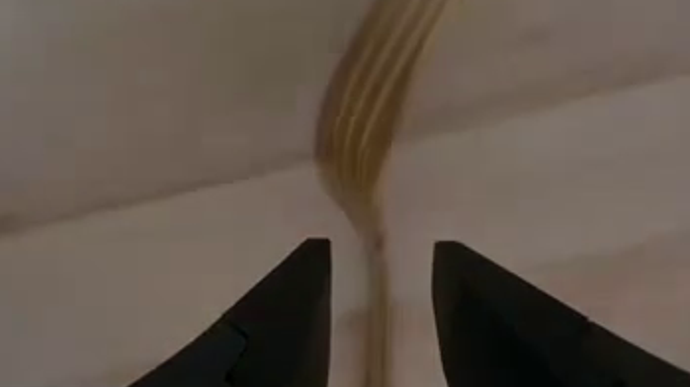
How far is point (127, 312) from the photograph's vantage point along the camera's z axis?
17.2 centimetres

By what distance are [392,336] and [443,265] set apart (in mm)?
100

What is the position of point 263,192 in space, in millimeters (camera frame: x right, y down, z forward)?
(-20, 0, 160)

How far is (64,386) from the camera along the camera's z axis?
182mm

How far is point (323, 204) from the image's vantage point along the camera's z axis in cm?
16.4

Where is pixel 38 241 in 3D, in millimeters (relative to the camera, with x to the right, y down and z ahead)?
(-76, 12, 157)

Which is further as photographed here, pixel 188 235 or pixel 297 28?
pixel 188 235

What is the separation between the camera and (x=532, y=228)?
17.9cm

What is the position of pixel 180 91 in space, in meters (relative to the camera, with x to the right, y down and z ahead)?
(-0.037, -0.023, 0.143)

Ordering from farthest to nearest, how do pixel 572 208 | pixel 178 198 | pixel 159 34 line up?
pixel 572 208
pixel 178 198
pixel 159 34

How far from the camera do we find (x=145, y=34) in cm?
13.5

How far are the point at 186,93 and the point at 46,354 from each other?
87mm

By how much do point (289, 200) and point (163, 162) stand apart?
3.2 cm

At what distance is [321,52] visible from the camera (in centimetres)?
14.3

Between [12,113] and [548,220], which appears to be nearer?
[12,113]

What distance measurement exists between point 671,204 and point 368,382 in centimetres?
10.3

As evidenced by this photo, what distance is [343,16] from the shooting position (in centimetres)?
14.0

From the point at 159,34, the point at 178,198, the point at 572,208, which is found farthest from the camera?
the point at 572,208

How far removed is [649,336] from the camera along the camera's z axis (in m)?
0.209

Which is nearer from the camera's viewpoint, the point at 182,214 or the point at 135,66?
the point at 135,66

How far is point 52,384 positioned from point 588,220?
0.157m

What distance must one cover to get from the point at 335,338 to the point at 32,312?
0.082 meters

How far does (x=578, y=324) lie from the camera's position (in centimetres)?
7.4
